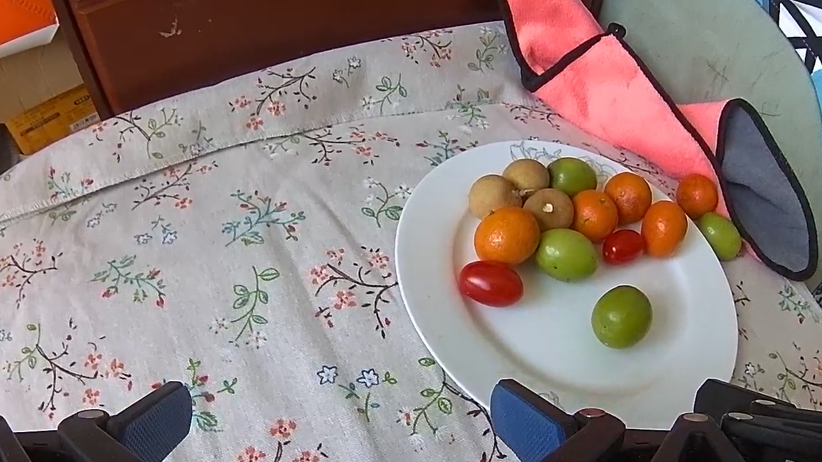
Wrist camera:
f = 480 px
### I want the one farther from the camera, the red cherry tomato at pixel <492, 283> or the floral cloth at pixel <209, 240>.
The floral cloth

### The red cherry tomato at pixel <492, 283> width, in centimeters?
2.1 centimeters

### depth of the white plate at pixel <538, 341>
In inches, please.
8.3 inches

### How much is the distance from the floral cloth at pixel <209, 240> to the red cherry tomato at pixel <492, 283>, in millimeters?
156 millimeters

